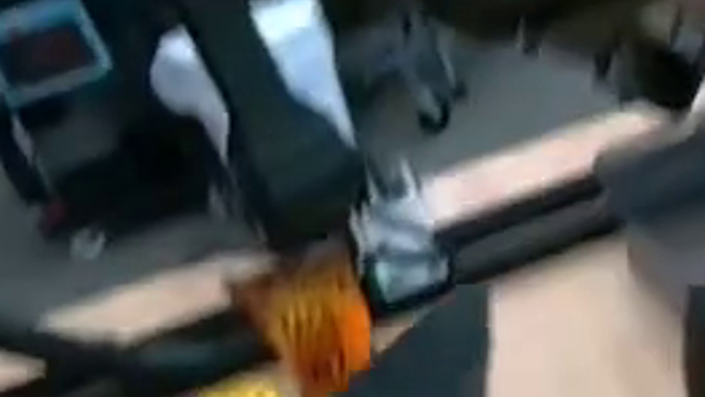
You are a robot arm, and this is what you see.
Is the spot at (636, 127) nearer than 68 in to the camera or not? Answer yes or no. Yes
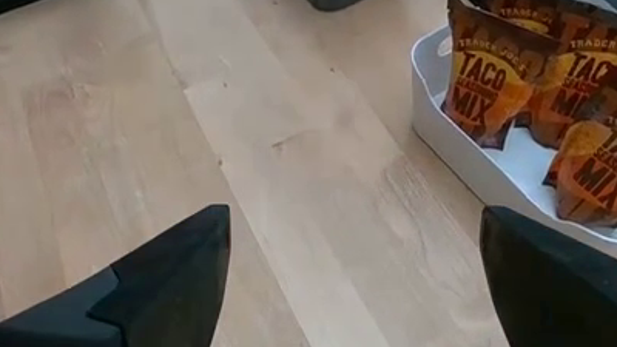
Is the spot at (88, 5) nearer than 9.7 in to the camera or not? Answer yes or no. No
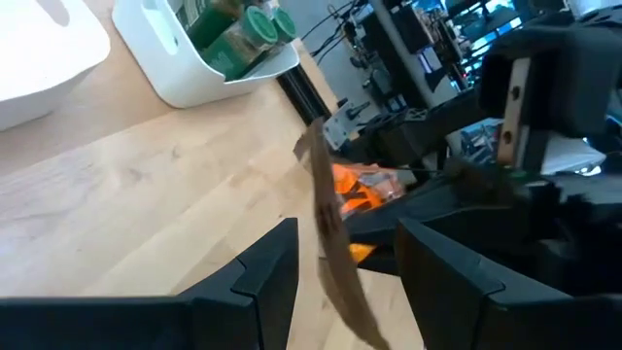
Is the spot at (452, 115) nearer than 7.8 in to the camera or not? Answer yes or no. No
